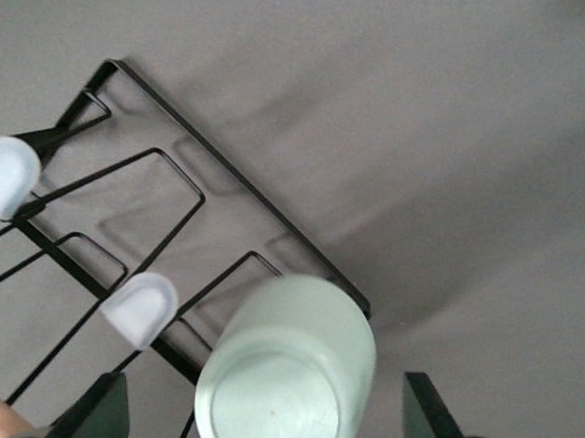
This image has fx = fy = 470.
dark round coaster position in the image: dark round coaster not found
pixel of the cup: 286,384
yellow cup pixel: not in frame
